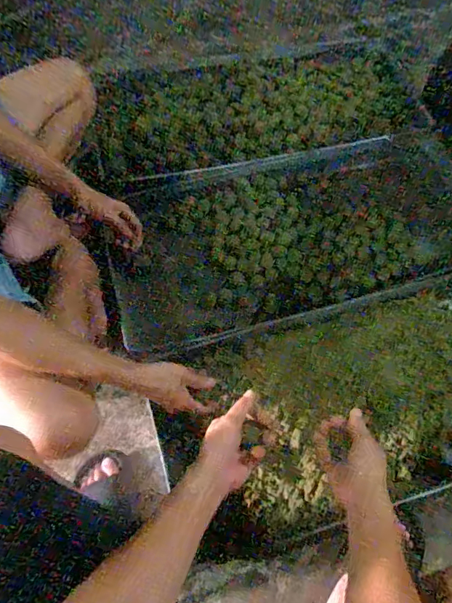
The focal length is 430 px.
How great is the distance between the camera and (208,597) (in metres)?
0.660

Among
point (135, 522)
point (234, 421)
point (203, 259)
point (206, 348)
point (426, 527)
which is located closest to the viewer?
point (135, 522)

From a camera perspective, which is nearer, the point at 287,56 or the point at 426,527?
the point at 426,527

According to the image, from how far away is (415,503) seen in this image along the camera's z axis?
67.7 cm

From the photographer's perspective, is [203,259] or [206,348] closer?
[206,348]

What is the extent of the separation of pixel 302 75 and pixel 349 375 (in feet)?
2.637

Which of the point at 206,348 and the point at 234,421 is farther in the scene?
the point at 206,348

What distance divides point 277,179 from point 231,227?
16.5 centimetres

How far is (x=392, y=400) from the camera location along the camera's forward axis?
30.16 inches

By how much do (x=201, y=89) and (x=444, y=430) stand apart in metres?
0.942

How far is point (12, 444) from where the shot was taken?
450 millimetres

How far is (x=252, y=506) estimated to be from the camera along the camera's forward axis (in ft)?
2.263

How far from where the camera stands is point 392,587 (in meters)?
0.382

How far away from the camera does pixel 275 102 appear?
1.112 meters

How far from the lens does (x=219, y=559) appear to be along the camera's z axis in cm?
67.6

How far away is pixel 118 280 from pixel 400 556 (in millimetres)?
677

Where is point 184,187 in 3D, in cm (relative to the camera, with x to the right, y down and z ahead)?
(-9.0, -25.0, 99.7)

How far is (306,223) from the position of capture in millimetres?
971

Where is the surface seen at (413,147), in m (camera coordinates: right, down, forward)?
(0.440, -0.356, 1.025)

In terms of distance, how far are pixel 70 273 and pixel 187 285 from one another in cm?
22.2

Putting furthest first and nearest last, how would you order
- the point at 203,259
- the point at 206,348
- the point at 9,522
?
the point at 203,259
the point at 206,348
the point at 9,522

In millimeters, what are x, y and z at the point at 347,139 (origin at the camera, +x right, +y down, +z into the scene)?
(293, -384, 1057)

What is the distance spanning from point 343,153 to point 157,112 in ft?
1.447
